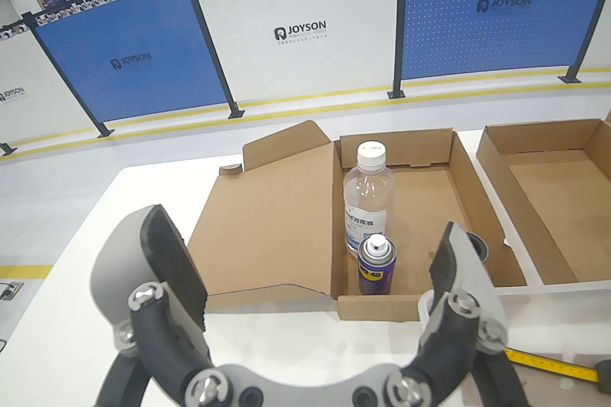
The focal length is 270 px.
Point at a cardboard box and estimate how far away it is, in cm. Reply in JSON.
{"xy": [266, 239], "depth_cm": 41.5}
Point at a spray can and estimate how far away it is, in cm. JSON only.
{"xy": [377, 251], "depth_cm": 29.6}
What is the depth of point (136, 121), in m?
2.78
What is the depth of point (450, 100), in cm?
213.4
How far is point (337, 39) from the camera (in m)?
2.10
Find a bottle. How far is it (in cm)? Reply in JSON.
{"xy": [370, 183], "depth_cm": 30.4}
